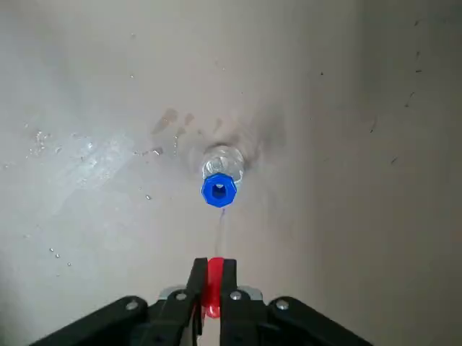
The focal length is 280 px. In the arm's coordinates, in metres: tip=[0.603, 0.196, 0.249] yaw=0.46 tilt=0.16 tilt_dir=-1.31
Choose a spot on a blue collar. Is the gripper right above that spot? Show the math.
Blue collar: pixel (218, 189)
Spot straight below the gripper: (228, 191)
Error right in the image ≈ -0.010 m
Error up in the image ≈ 0.000 m
Image right, in the arm's axes = (cos(yaw), sin(yaw)) = (cos(0.46), sin(0.46)) = (0.896, 0.444)
Image up, in the arm's axes = (-sin(yaw), cos(yaw)) = (-0.444, 0.896)
Move = error right × image right + error up × image up = -0.010 × (0.896, 0.444) + 0.000 × (-0.444, 0.896) = (-0.009, -0.004) m
Target = tip + move = (0.603, 0.196) + (-0.009, -0.004) = (0.594, 0.192) m
Length of the move = √((-0.009)² + (-0.004)²) = 0.010 m
Lined up (within 0.02 m)? 0.010 < 0.02, so yes
